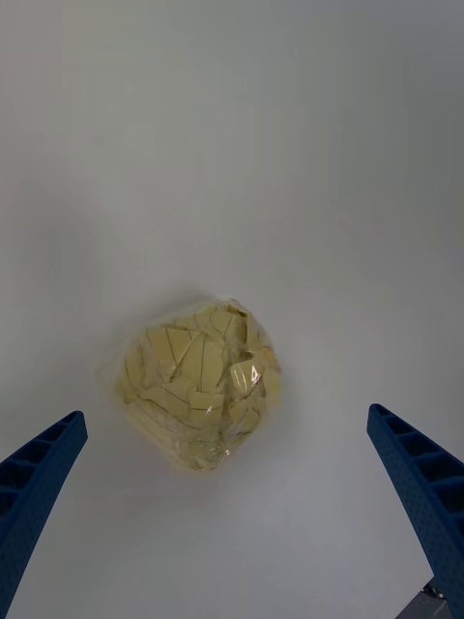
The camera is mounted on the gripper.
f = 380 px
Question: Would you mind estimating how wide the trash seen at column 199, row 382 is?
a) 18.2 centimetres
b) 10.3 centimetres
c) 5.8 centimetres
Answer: c)

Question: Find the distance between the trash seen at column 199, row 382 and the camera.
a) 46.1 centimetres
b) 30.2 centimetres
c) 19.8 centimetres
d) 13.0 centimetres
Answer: d)

